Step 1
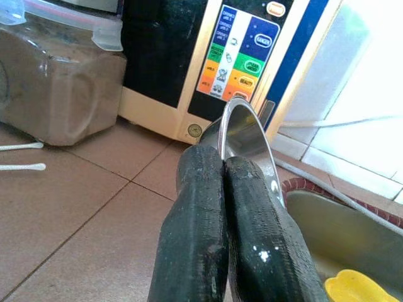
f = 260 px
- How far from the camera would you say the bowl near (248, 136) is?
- 216 mm.
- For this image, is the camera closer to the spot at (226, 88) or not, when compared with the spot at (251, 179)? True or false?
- False.
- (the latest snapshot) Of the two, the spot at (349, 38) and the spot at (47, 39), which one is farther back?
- The spot at (349, 38).
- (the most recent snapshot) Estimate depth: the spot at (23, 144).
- 280 mm.
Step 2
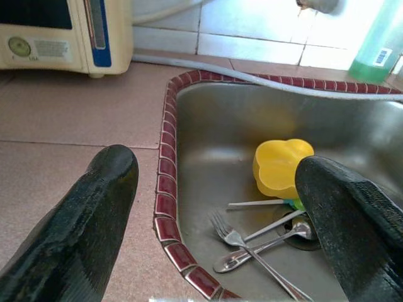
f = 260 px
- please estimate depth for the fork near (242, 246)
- 340 mm.
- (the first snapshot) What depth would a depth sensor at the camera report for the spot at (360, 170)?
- 491 mm.
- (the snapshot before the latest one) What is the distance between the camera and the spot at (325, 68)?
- 441 mm.
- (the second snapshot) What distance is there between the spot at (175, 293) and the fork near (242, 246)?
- 217 mm.
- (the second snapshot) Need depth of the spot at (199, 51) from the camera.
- 448 mm.
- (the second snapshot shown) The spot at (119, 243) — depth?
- 83 mm.
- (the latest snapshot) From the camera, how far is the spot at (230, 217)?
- 378 mm.
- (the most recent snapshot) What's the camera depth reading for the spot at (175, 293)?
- 141 mm.
